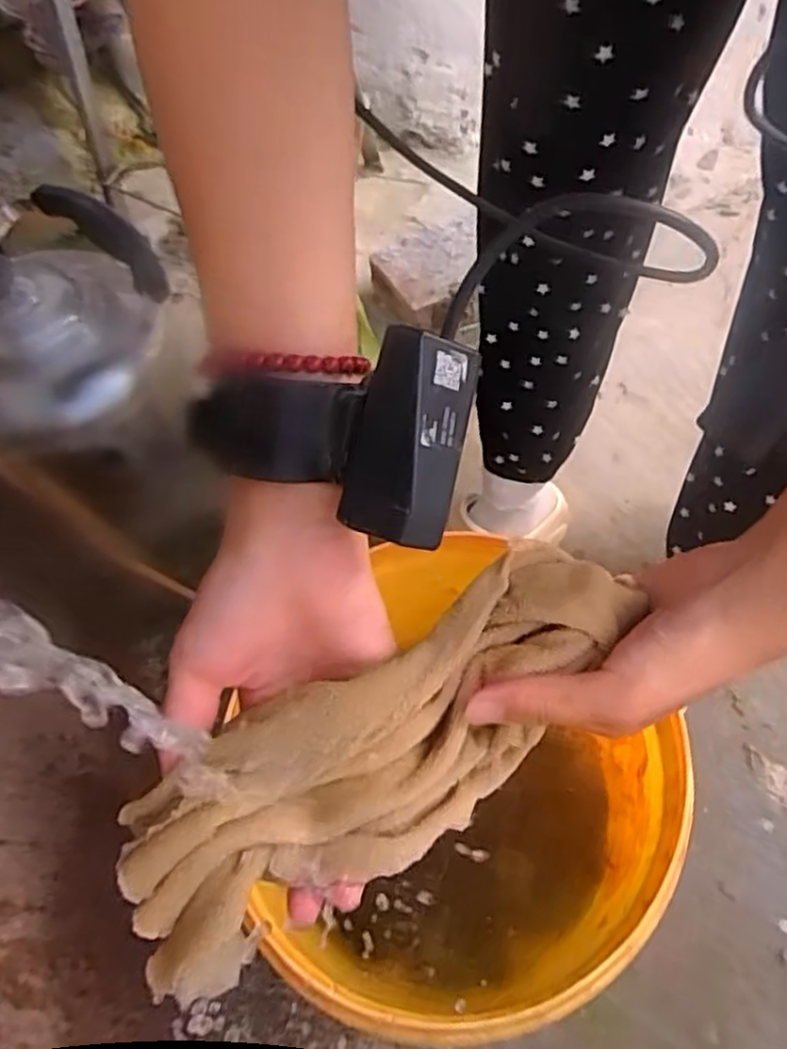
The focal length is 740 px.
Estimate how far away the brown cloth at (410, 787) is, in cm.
27.7
